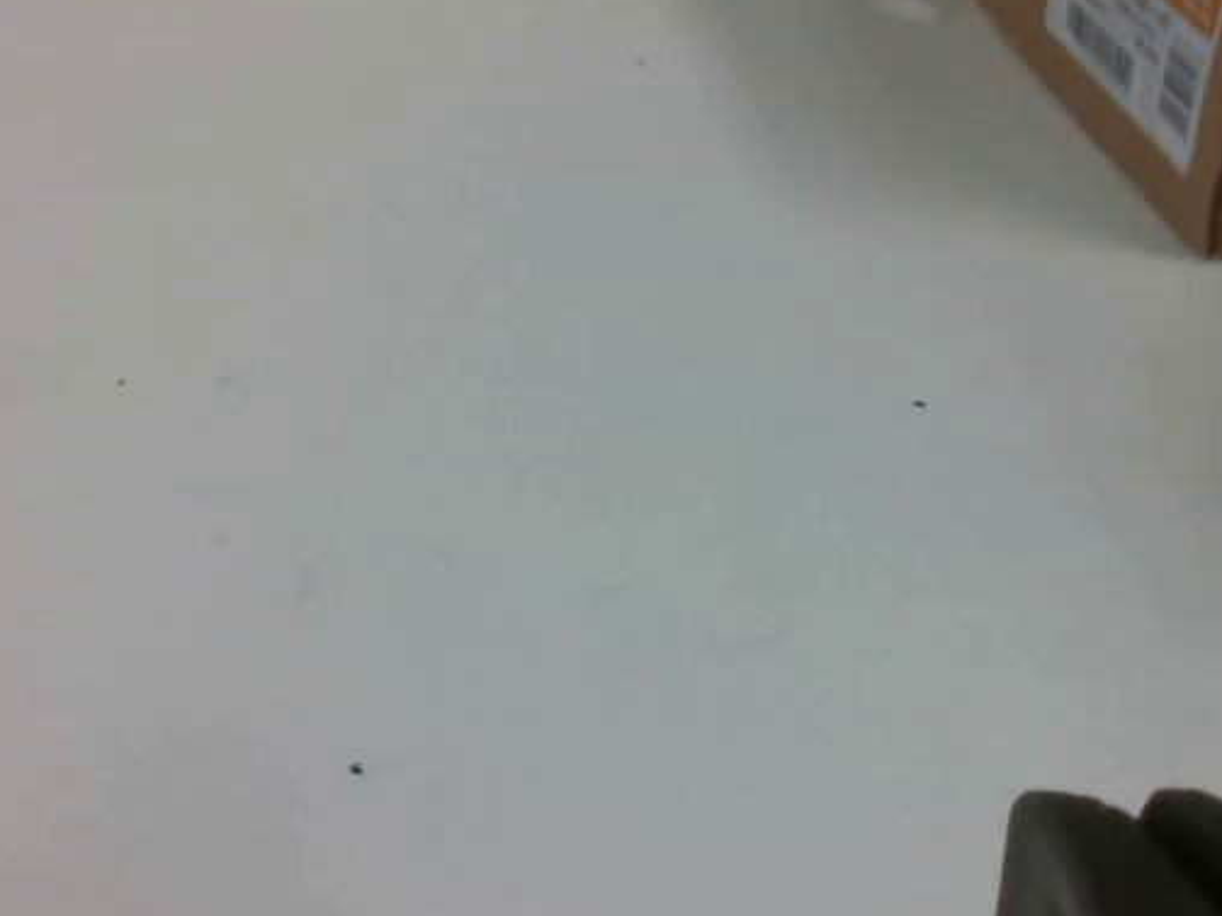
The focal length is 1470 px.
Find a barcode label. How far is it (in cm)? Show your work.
Location: (1179, 86)
Opposite edges: (1173, 127), (1187, 46)
Size in pixels = sqrt((1187 - 1173)^2 + (127 - 46)^2) = 82 px
True size ≈ 2.0 cm
Depth = focal length * true size / size in pixels = 1470 * 2.0 / 82 = 35.9 cm
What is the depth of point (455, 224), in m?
0.392
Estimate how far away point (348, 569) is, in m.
0.320
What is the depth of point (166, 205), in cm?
40.3
